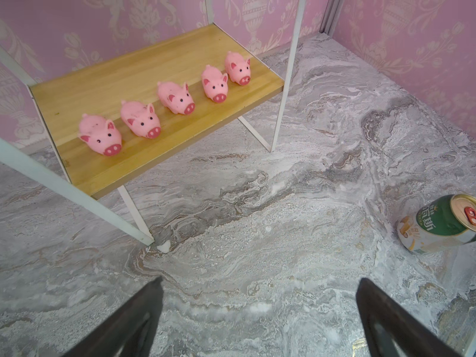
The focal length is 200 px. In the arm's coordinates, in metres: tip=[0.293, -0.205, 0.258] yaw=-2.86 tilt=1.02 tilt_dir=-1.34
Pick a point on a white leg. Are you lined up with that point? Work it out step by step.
White leg: pixel (38, 171)
Going straight down, the gripper lands at: (245, 300)
Gap right in the image ~ -0.168 m
Gap up in the image ~ 0.076 m
Image right, in the arm's axes = (cos(yaw), sin(yaw)) = (cos(-2.86), sin(-2.86)) = (-0.961, -0.278)
Image up, in the arm's axes = (-sin(yaw), cos(yaw)) = (0.278, -0.961)
Move = gap right * image right + gap up * image up = -0.168 * (-0.961, -0.278) + 0.076 * (0.278, -0.961) = (0.183, -0.026) m
New position = tip + move = (0.293, -0.205) + (0.183, -0.026) = (0.476, -0.231) m
Length of the move = sqrt(0.183**2 + (-0.026)**2) = 0.185 m
Lined up (within 0.02 m)? 0.185 >= 0.02, so no
